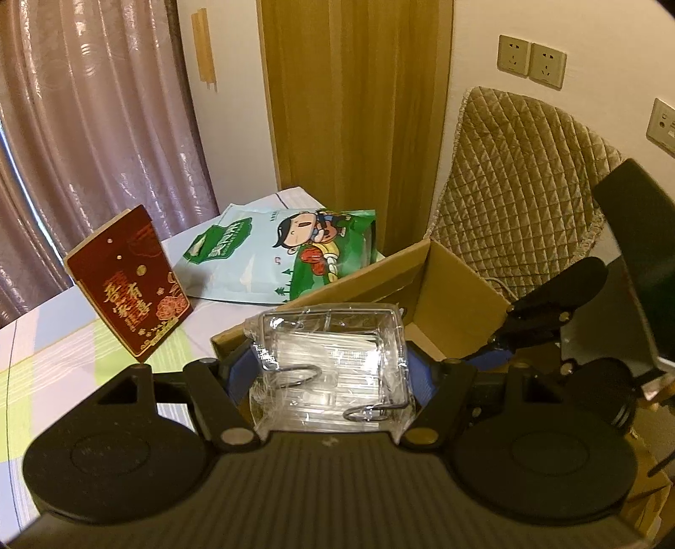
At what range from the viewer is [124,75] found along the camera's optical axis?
81.9 centimetres

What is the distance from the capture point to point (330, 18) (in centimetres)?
43.0

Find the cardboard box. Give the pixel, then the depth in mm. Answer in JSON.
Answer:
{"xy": [425, 270], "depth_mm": 300}

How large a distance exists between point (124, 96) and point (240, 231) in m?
0.993

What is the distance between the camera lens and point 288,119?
524mm

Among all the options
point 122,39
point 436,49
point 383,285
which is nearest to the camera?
point 383,285

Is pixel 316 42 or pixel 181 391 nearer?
pixel 181 391

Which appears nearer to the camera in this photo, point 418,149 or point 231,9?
point 231,9

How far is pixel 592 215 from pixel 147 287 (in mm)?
735

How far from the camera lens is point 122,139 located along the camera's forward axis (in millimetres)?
973

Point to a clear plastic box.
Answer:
[333, 358]

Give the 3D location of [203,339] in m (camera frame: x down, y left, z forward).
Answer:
(0.085, 0.156, 0.355)

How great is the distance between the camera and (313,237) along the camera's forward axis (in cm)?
37.7

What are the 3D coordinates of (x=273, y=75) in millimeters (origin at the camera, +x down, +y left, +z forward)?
(-328, 98, 454)

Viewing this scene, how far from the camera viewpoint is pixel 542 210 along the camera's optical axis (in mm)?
555

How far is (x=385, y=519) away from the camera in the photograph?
3.9 cm

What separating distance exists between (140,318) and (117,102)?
107.6 centimetres

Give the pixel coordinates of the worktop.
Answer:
[63,350]

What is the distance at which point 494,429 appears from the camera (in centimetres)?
5.7

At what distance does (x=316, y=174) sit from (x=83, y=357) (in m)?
0.545

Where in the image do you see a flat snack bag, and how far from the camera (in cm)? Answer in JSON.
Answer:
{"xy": [295, 254], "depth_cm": 37.0}
